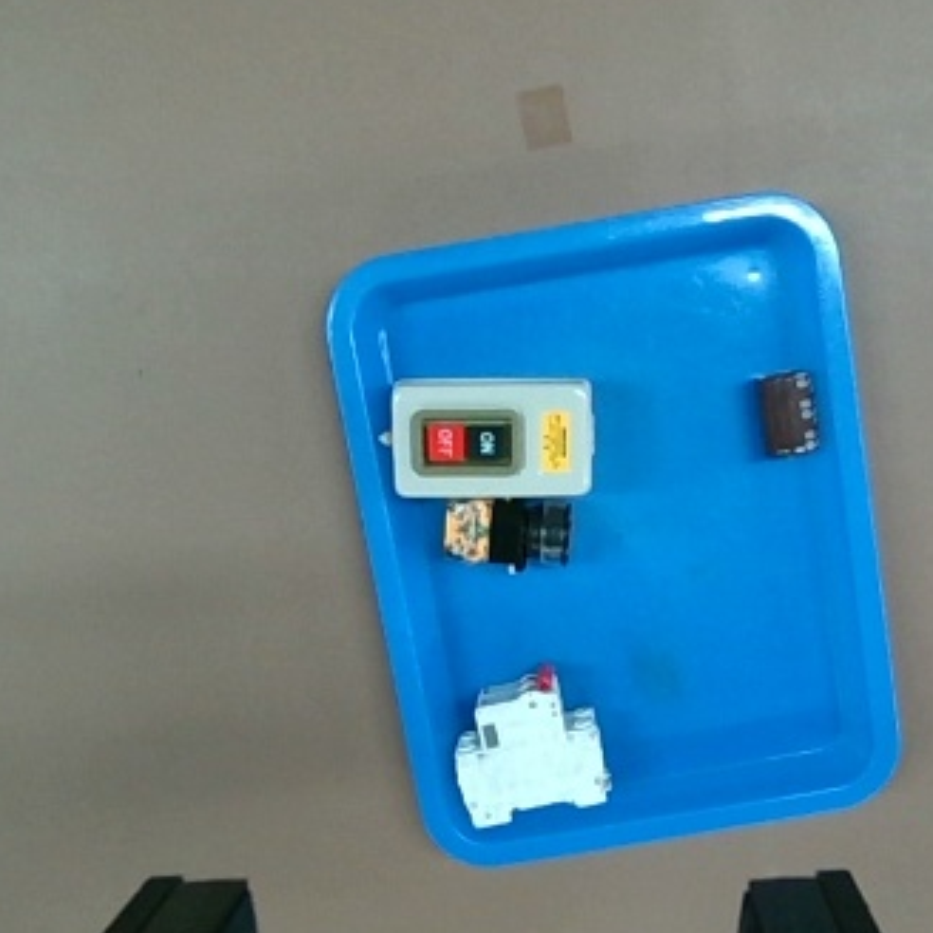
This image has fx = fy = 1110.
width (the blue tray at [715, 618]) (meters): 0.264
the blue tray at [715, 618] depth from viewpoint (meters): 0.617
